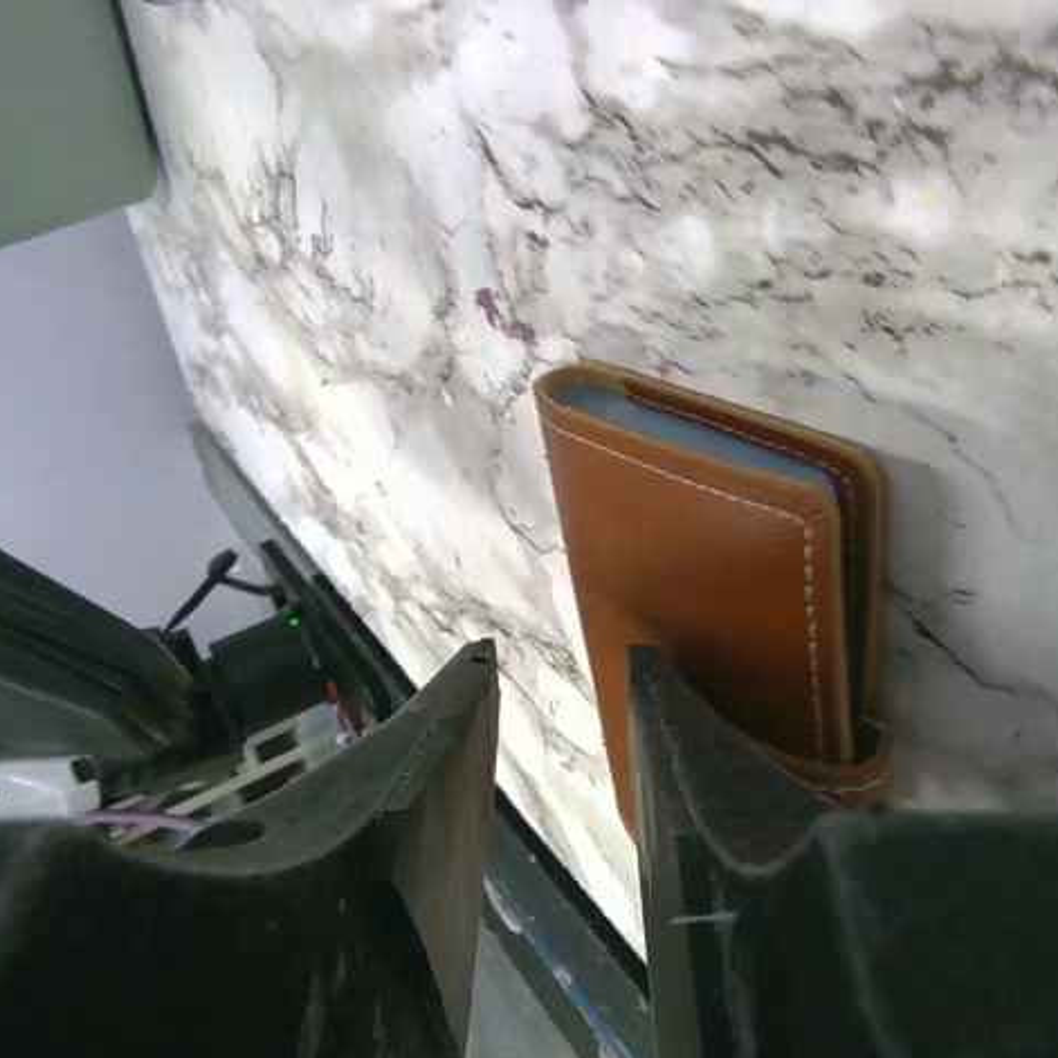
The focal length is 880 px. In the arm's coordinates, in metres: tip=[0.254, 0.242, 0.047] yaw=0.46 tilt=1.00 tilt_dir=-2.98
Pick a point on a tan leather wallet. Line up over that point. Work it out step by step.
Tan leather wallet: pixel (719, 522)
Going straight down, the gripper lands at: (638, 624)
Gap right in the image ≈ 0.019 m
Gap up in the image ≈ 0.032 m
Image right, in the arm's axes = (cos(yaw), sin(yaw)) = (cos(0.46), sin(0.46)) = (0.896, 0.444)
Image up, in the arm's axes = (-sin(yaw), cos(yaw)) = (-0.444, 0.896)
Move = gap right × image right + gap up × image up = 0.019 × (0.896, 0.444) + 0.032 × (-0.444, 0.896) = (0.003, 0.037) m
New position = tip + move = (0.254, 0.242) + (0.003, 0.037) = (0.257, 0.279) m
Length of the move = √(0.003² + 0.037²) = 0.037 m
Already lined up (within 0.02 m)? 0.037 ≥ 0.02, so no
